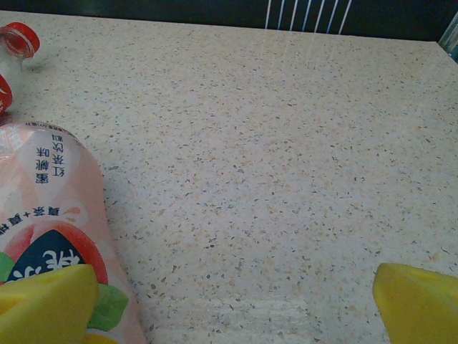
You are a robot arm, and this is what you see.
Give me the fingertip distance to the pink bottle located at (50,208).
9 centimetres

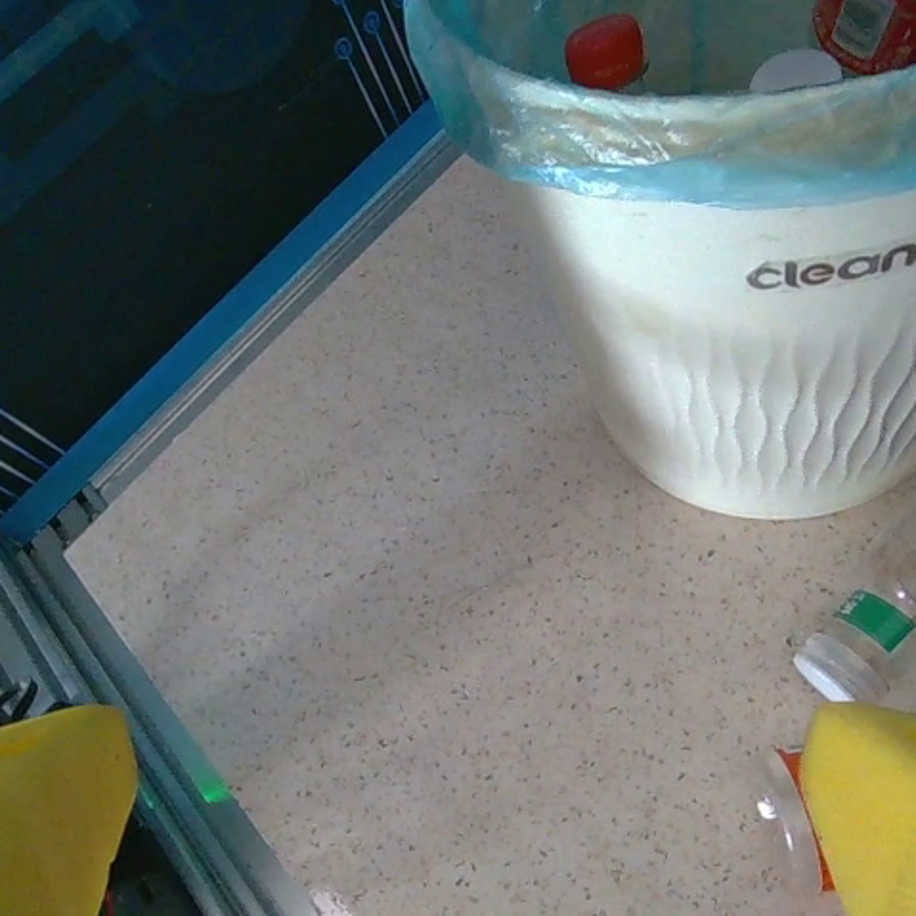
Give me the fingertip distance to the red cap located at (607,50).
29 centimetres

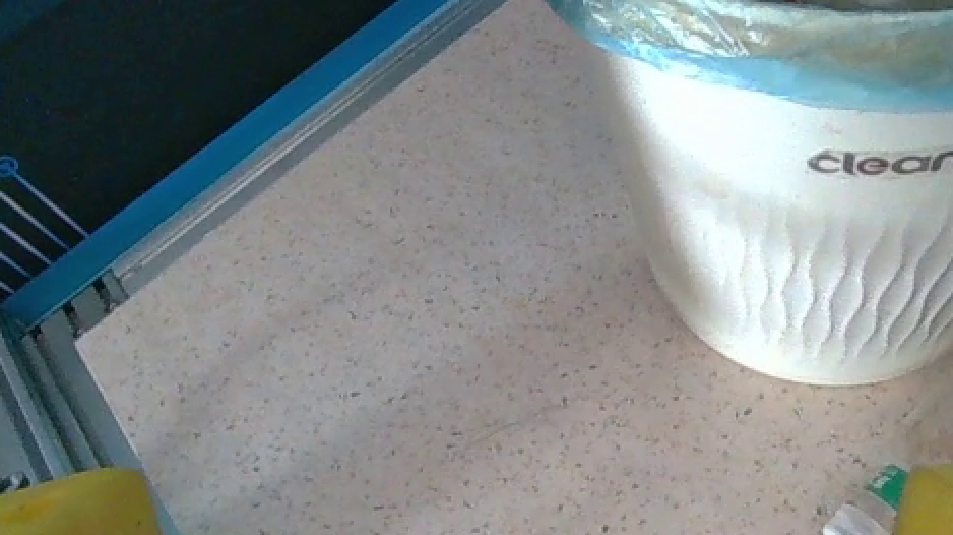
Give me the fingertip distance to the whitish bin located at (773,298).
31 centimetres

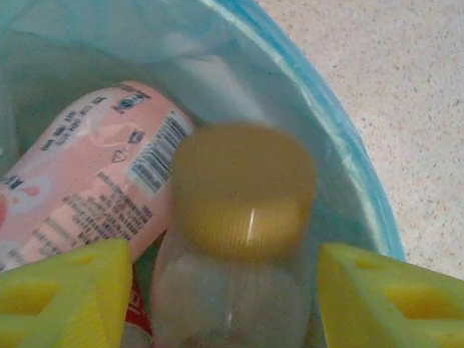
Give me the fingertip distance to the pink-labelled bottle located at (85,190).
7 centimetres

